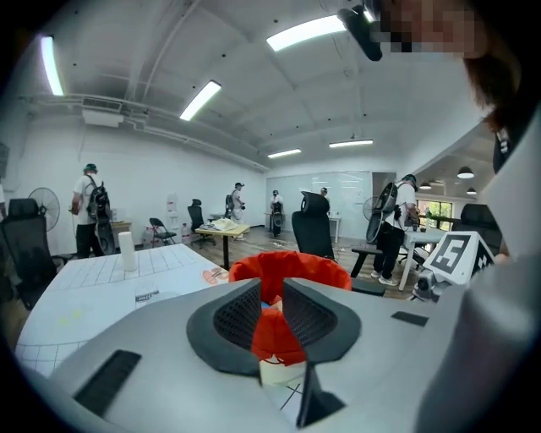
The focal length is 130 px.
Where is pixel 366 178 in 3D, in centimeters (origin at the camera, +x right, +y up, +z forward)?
(316.8, 127.4, 359.5)

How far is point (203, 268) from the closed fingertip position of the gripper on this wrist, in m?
0.557

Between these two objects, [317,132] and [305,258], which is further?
[317,132]

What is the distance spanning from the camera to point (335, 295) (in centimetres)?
6.3

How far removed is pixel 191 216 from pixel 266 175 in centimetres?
401.7

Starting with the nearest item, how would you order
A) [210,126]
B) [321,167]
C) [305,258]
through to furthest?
1. [305,258]
2. [210,126]
3. [321,167]

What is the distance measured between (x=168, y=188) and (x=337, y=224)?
5001 millimetres

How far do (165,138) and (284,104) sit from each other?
10.826ft

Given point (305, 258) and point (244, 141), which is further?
point (244, 141)

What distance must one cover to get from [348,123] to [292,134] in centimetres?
185.4

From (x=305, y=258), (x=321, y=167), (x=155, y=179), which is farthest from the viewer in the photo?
(x=321, y=167)

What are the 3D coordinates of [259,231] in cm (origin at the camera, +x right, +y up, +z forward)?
(-47.0, -61.4, 505.9)

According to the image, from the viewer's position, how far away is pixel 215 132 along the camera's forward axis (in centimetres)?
312.9

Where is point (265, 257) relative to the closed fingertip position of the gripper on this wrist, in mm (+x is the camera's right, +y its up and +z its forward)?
(-22, -32, 144)

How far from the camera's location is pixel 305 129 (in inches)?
145.60

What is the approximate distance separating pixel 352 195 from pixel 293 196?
219.8cm

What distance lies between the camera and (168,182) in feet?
8.927

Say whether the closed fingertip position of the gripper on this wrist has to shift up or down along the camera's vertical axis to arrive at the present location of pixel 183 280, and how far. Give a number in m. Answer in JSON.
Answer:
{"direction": "down", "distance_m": 0.199}

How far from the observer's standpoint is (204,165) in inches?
140.38

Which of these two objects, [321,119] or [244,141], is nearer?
[321,119]

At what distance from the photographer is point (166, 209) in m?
2.684

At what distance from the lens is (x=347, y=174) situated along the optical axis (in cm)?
393.8

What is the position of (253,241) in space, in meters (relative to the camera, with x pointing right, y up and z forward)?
(-0.546, -0.752, 3.692)

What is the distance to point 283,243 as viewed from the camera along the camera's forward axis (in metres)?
3.617

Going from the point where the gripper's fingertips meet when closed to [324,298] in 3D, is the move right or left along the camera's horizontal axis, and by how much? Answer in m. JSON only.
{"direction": "right", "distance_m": 0.022}

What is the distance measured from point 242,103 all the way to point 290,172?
3187mm

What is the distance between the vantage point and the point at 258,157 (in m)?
5.077
